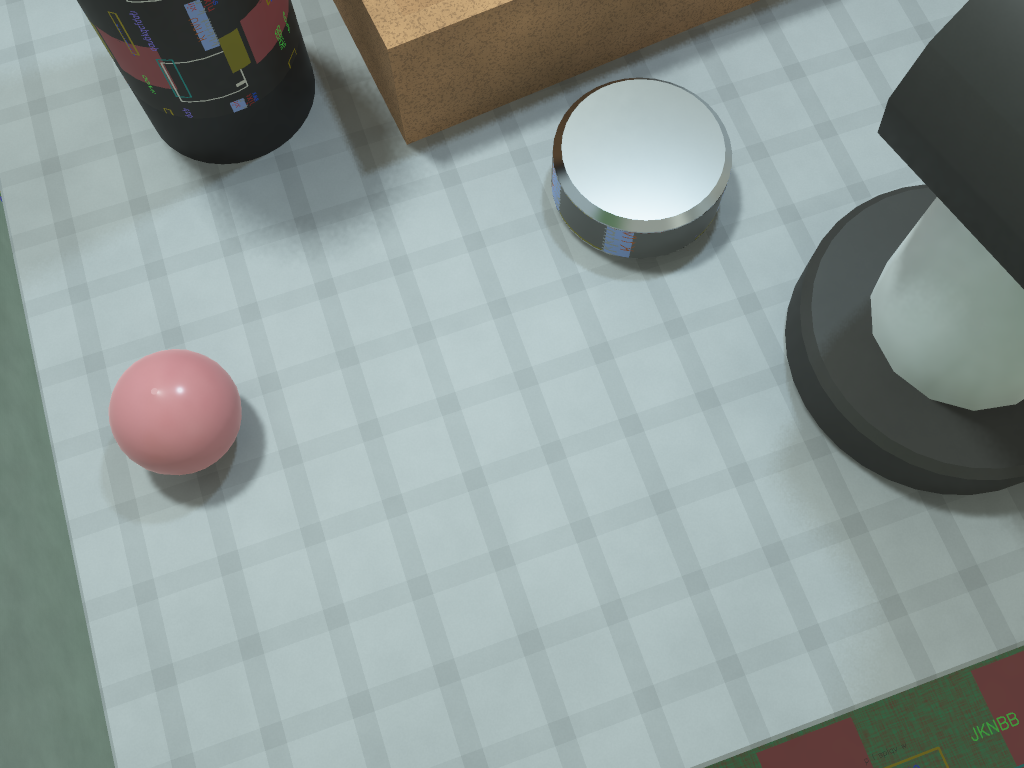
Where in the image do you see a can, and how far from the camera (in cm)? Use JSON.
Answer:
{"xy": [640, 167], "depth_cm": 46.3}

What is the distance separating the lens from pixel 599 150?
466mm

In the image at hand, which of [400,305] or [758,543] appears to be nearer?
[758,543]

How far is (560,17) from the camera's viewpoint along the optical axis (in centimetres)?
47.3

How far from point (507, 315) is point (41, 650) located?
830 mm

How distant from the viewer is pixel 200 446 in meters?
0.416

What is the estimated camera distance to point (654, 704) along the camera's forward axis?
1.365ft

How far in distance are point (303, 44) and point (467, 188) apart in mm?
109

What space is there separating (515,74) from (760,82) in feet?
0.427

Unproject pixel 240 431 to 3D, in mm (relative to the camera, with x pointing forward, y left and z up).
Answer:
(459, 126, -22)

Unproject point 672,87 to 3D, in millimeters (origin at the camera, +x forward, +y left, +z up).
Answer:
(478, -77, 143)

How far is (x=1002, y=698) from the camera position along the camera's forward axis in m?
1.216

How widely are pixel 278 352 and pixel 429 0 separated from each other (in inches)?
8.41

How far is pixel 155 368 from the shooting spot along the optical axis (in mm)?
413

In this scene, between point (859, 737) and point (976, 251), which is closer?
point (976, 251)

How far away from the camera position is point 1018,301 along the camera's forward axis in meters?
0.338

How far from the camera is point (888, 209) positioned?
17.87 inches

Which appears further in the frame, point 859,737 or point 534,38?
point 859,737
